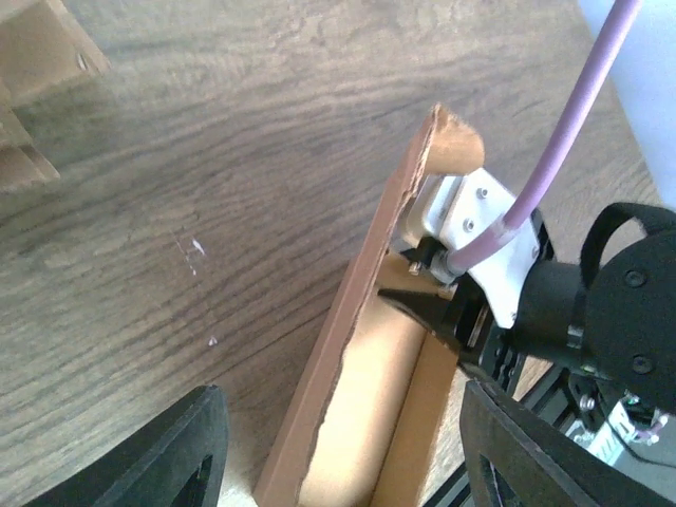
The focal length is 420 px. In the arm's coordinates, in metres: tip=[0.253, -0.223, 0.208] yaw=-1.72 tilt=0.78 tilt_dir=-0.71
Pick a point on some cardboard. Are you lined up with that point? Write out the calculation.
Cardboard: pixel (364, 412)
Spot straight below the gripper: (203, 367)
Gap right in the picture ≈ 0.121 m
Gap up in the picture ≈ -0.038 m
Picture right, in the arm's axes = (cos(yaw), sin(yaw)) = (cos(-1.72), sin(-1.72)) = (-0.149, -0.989)
Picture up, in the arm's axes = (-sin(yaw), cos(yaw)) = (0.989, -0.149)
Move = gap right × picture right + gap up × picture up = 0.121 × (-0.149, -0.989) + (-0.038) × (0.989, -0.149) = (-0.056, -0.114) m
Target = tip + move = (0.253, -0.223) + (-0.056, -0.114) = (0.197, -0.337) m
Length of the move = √((-0.056)² + (-0.114)²) = 0.127 m
Lined up (within 0.02 m)? 0.127 ≥ 0.02, so no
